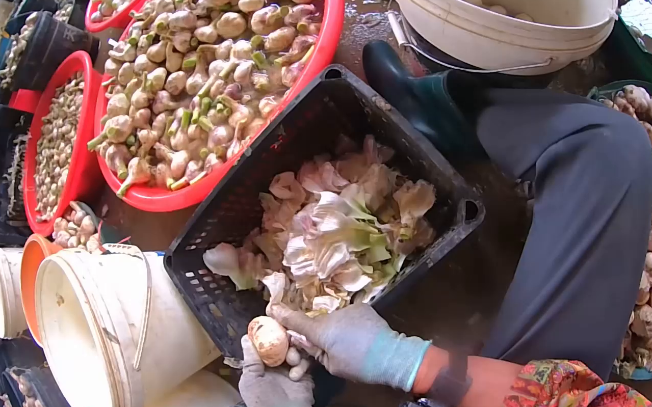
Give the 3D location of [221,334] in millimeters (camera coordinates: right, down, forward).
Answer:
(-173, 205, 457)

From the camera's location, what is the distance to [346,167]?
556 millimetres

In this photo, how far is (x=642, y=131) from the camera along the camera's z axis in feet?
0.580

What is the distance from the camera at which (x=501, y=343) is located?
0.940 ft

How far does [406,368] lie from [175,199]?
454 mm

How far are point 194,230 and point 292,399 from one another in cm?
32.0

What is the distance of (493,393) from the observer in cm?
23.3

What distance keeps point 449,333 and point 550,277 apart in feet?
1.207

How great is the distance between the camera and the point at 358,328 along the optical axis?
0.295 meters

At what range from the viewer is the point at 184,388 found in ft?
2.060

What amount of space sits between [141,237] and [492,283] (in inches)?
35.91

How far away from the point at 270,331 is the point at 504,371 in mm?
250

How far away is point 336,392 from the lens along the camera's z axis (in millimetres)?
525

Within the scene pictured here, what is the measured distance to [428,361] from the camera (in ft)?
0.890

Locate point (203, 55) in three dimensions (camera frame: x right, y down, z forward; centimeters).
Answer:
(-24.9, -30.5, 55.1)

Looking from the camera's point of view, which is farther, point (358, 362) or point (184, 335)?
point (184, 335)

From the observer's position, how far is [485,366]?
258 mm

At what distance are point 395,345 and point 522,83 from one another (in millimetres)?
366

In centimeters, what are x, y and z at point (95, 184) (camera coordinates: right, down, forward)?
(-87.6, -11.0, 96.0)
